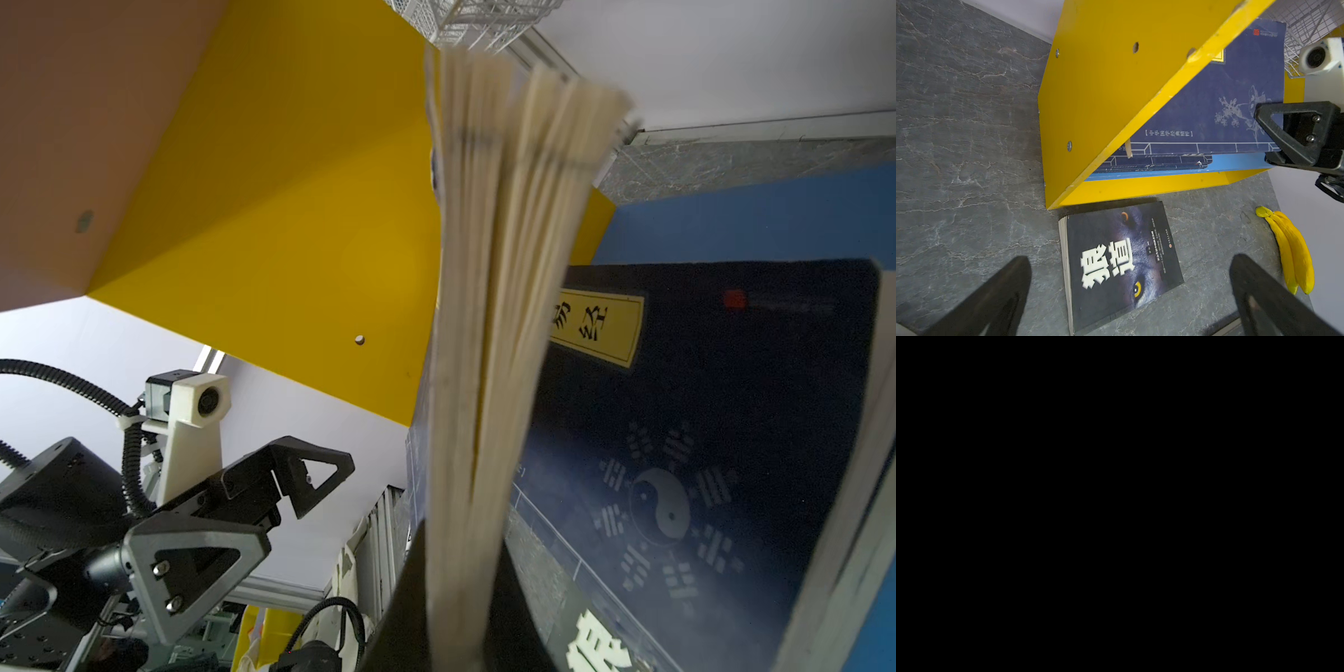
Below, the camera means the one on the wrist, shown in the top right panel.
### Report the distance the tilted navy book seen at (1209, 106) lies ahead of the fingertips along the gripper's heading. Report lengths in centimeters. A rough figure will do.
13 centimeters

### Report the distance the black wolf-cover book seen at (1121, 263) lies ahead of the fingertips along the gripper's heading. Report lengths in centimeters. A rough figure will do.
16 centimeters

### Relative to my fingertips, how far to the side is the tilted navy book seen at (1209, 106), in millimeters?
right: 82 millimeters

